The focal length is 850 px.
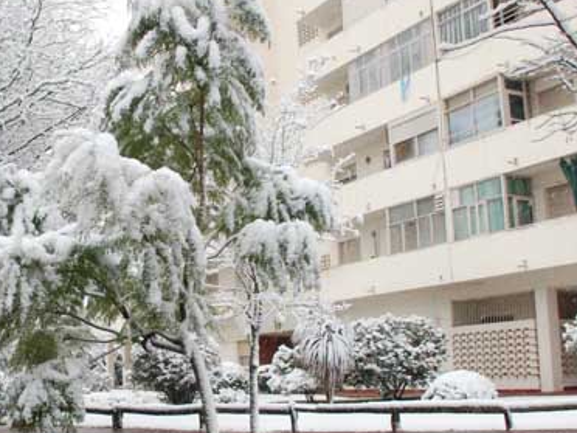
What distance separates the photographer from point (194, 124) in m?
7.15

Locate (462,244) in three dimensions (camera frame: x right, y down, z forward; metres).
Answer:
(5.13, 0.84, 25.85)

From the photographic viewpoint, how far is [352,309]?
31.8 m

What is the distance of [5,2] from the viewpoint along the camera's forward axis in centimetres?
1347

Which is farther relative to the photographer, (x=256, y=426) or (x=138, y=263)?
(x=256, y=426)

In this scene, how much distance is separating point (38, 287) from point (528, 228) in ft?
63.6

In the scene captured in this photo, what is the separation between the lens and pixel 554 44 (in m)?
6.01

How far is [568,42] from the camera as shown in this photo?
5619mm

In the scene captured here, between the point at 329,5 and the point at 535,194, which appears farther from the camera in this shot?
the point at 329,5

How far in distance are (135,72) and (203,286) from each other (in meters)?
1.97

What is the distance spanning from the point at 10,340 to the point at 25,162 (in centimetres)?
717

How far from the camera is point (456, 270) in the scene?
2598 cm

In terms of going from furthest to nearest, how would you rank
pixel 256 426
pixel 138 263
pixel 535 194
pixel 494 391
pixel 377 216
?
pixel 377 216, pixel 535 194, pixel 494 391, pixel 256 426, pixel 138 263

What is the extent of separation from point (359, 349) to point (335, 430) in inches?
198

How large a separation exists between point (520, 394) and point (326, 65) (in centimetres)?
1386

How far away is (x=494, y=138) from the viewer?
82.4ft

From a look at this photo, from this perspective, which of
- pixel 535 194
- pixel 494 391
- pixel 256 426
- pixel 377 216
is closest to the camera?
pixel 256 426

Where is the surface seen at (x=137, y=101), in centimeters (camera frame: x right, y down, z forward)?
(-125, -95, 703)

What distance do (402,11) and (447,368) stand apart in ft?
37.9

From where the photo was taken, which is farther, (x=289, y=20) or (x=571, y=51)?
(x=289, y=20)

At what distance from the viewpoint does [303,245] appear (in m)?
6.94

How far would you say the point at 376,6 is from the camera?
1211 inches

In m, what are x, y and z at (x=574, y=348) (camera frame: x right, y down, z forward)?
(6.14, 2.86, 18.98)
